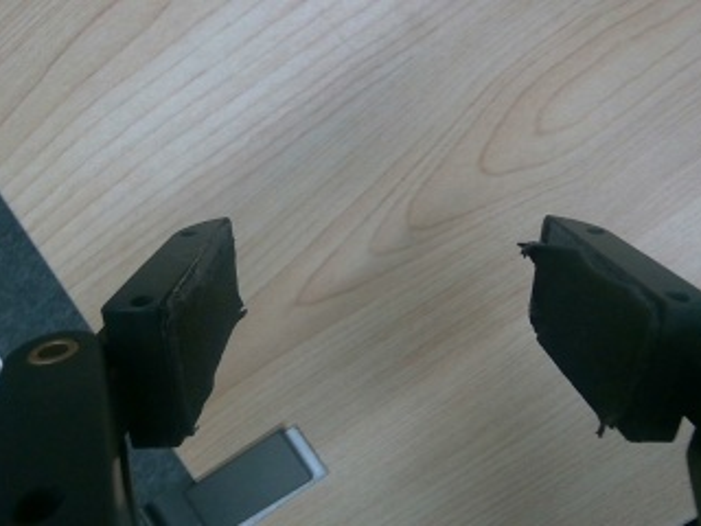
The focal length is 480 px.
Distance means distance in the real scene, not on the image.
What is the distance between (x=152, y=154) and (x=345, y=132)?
72mm

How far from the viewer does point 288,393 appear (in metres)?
0.171

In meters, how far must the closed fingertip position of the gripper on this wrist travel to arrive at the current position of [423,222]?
0.059

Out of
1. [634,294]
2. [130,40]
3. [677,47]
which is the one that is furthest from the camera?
[130,40]

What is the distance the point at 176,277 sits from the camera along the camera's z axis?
8.0cm

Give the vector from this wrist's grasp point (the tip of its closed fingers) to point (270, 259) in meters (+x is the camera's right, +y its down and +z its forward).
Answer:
(-0.034, 0.003, 0.063)

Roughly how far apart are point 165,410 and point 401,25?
143 millimetres

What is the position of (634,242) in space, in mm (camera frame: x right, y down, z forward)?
(92, -7, 153)

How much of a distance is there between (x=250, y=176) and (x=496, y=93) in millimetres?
89

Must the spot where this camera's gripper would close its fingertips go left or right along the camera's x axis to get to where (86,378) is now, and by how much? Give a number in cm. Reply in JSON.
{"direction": "left", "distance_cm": 4.2}

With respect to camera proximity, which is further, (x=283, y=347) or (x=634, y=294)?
(x=283, y=347)

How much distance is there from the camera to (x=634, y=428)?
0.254ft

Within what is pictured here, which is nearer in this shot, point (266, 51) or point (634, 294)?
point (634, 294)

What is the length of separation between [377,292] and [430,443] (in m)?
0.056

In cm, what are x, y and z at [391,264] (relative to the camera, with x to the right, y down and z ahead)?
(1.4, 0.0, 16.4)

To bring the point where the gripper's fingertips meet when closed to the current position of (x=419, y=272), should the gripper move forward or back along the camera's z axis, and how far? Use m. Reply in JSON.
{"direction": "forward", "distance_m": 0.055}

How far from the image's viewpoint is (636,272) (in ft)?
0.255

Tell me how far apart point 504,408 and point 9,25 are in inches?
9.13

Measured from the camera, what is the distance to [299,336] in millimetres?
170

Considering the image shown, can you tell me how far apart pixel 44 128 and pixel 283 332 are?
0.120 metres

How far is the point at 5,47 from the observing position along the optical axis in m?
0.183

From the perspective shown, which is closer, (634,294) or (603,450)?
(634,294)

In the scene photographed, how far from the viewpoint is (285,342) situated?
6.71 inches

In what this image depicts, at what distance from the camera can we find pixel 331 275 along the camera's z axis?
0.167m

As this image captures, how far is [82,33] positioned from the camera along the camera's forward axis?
17.8 centimetres

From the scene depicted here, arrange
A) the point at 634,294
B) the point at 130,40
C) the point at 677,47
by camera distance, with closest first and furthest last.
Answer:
the point at 634,294 < the point at 677,47 < the point at 130,40

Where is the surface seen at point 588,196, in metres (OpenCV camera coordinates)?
(0.078, -0.022, 0.154)
